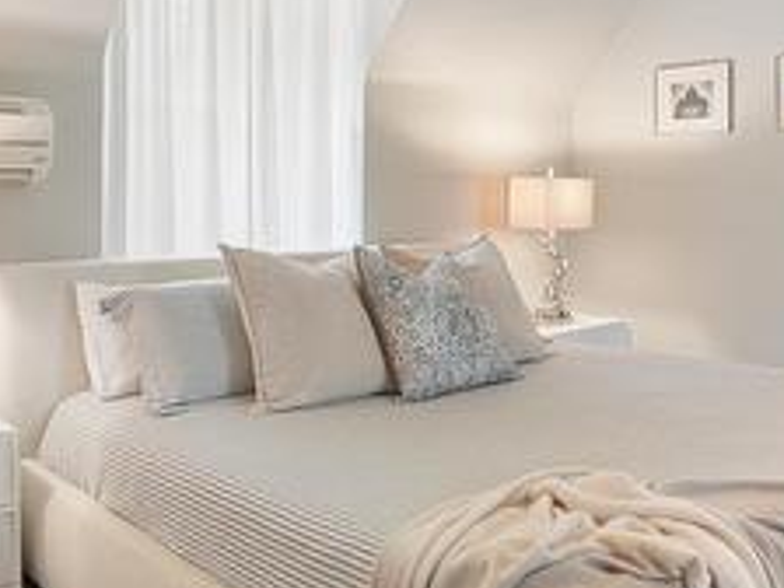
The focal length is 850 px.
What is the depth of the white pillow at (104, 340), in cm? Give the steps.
Opposite edges: (101, 282), (110, 399)
Physical size ~ 35.4 cm
Size in the image = sqrt((110 - 101)**2 + (399 - 282)**2) = 117 px
Depth = focal length * physical size / size in the image = 850 * 35.4 / 117 = 257.2 cm
